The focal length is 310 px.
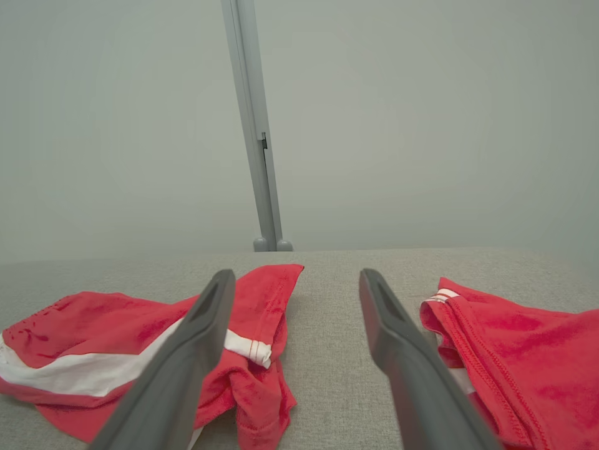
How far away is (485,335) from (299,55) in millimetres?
580

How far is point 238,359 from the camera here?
0.691ft

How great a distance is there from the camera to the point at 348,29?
590mm

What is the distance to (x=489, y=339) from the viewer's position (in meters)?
0.239

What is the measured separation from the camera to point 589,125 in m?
0.602

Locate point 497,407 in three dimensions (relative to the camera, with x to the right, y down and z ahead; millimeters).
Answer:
(121, 111, 179)

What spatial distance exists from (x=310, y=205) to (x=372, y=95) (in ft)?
0.874

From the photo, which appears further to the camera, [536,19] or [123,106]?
[123,106]

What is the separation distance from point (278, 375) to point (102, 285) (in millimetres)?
322

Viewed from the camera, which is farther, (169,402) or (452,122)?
(452,122)

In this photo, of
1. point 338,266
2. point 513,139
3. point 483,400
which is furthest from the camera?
point 513,139

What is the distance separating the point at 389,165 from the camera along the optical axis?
0.685 meters

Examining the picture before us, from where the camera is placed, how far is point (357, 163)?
0.691m

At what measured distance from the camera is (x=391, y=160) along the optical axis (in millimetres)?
680

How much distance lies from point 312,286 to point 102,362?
23.1cm

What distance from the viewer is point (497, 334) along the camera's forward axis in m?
0.244

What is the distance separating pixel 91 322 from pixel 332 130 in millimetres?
556

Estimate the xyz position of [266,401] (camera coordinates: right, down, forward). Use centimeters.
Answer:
(-2.3, 11.8, 19.7)

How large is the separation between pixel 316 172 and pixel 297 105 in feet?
0.471

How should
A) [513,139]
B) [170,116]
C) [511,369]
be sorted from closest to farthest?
[511,369] < [513,139] < [170,116]

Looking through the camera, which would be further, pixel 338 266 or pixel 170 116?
pixel 170 116

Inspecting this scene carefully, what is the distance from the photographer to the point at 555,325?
25.0 cm

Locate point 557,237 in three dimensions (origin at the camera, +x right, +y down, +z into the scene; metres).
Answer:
(0.588, 0.029, 0.702)
